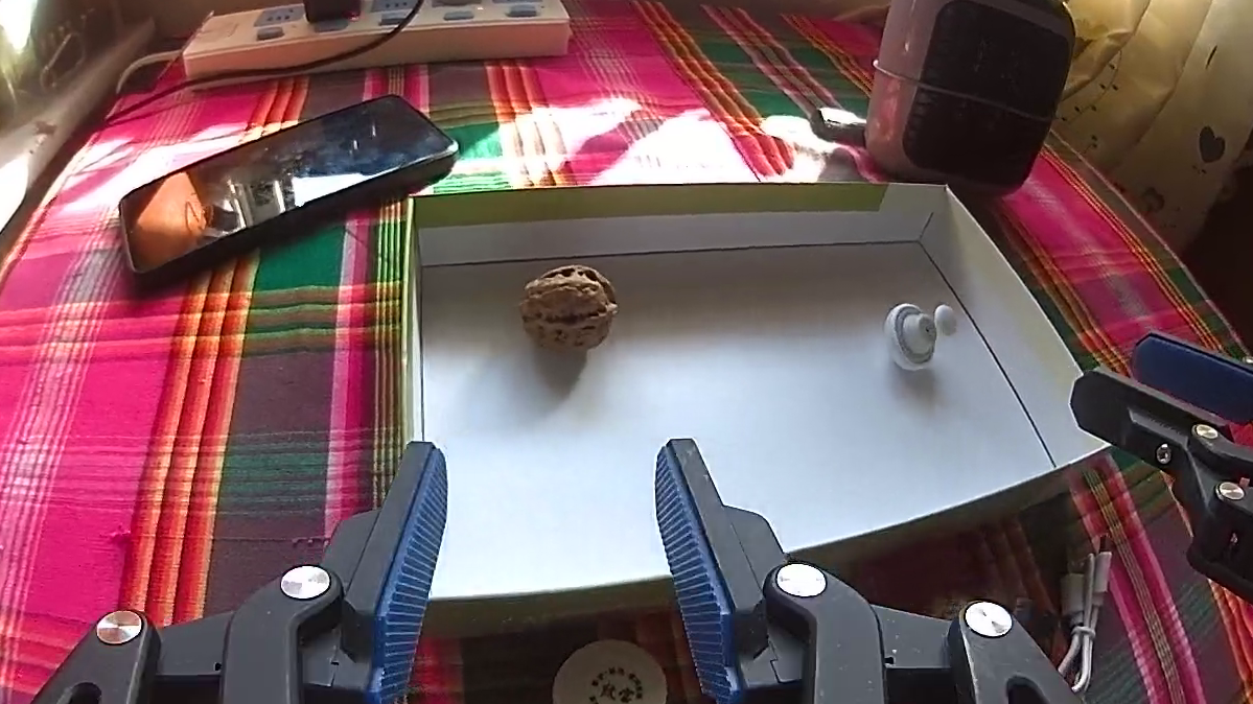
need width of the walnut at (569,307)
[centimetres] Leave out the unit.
3.2

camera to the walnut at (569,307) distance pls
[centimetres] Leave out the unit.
20.8

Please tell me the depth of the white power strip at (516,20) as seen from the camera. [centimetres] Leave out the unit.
37.9

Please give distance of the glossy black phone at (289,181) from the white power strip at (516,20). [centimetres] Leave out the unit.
18.8

